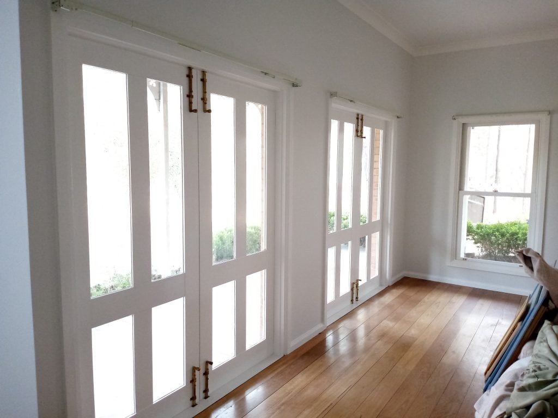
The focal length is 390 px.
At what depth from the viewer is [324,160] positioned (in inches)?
129

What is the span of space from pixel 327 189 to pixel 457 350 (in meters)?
1.65

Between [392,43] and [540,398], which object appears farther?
[392,43]

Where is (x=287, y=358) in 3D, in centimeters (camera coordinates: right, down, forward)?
(7, 112, 295)

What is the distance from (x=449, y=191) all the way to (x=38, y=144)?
4.55 meters

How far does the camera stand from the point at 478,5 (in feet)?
11.8

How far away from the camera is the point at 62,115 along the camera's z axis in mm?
1551

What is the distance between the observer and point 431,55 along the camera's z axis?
488 cm

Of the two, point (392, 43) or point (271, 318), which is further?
point (392, 43)

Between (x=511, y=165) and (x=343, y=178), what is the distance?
2.21 m

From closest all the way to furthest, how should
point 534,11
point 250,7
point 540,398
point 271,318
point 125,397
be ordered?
point 540,398, point 125,397, point 250,7, point 271,318, point 534,11

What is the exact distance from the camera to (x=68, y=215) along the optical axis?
1.59 meters

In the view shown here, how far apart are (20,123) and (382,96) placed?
11.9 feet

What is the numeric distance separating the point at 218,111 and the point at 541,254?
4052 millimetres

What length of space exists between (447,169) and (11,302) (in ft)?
15.3

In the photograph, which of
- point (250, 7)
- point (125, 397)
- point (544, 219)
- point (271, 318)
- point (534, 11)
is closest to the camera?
point (125, 397)

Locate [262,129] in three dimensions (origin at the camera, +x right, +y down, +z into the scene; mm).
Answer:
(-111, -545, 2707)

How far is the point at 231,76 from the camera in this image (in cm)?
237

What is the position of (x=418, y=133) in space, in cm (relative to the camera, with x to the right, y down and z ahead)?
(179, -97, 505)

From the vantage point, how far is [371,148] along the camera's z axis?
427 cm

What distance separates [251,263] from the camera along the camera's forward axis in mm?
2688

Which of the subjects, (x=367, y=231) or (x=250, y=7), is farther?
(x=367, y=231)

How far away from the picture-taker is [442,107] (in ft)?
16.0
